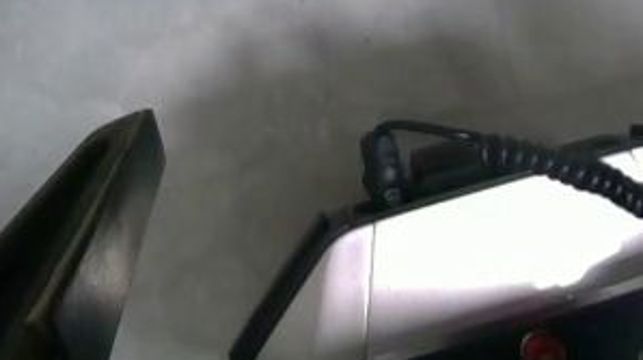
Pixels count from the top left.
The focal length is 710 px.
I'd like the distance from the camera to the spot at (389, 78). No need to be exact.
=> Close to 68 centimetres.
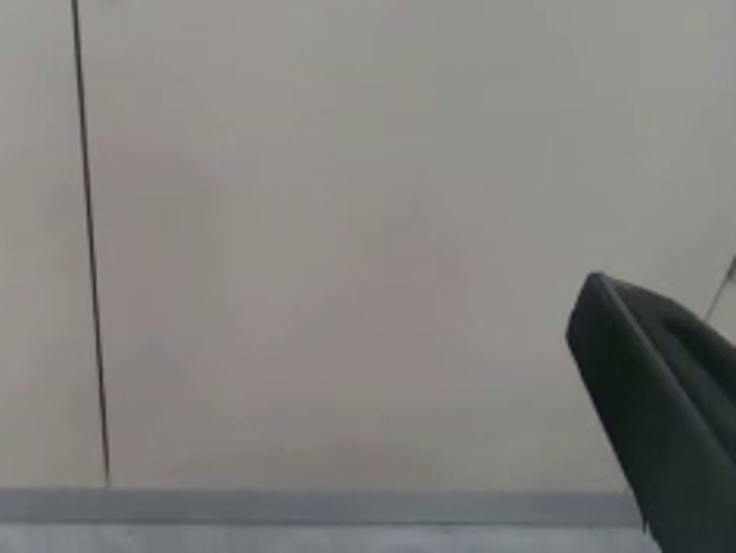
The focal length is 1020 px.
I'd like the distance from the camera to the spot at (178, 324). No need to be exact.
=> Close to 69 centimetres.
